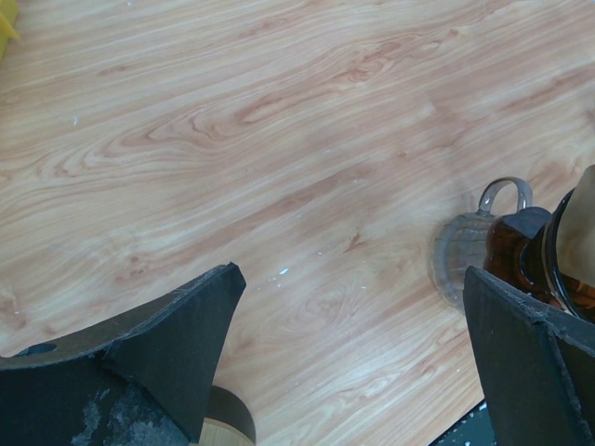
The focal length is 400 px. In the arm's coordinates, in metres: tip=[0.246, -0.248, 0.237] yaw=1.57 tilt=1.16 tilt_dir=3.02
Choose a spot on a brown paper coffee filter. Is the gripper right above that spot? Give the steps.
Brown paper coffee filter: pixel (586, 218)
Where the gripper would land: (277, 304)
Offset right in the image ~ 0.164 m
Offset up in the image ~ 0.047 m
Image right, in the arm's axes = (cos(yaw), sin(yaw)) = (cos(1.57), sin(1.57)) = (0.001, 1.000)
Image up, in the arm's axes = (-sin(yaw), cos(yaw)) = (-1.000, 0.001)
Move = offset right * image right + offset up * image up = 0.164 * (0.001, 1.000) + 0.047 * (-1.000, 0.001) = (-0.047, 0.164) m
New position = tip + move = (0.246, -0.248) + (-0.047, 0.164) = (0.199, -0.084) m
Length of the move = sqrt((-0.047)**2 + 0.164**2) = 0.171 m
Lined up (within 0.02 m)? 0.171 >= 0.02, so no
